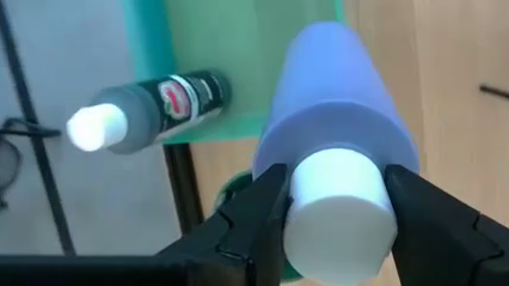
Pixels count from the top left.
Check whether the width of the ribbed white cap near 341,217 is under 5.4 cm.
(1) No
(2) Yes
2
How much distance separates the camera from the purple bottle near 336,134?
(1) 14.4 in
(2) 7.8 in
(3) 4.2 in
3
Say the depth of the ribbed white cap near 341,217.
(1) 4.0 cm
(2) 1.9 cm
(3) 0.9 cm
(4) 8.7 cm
4
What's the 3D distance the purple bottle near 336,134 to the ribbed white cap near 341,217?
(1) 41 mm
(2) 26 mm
2
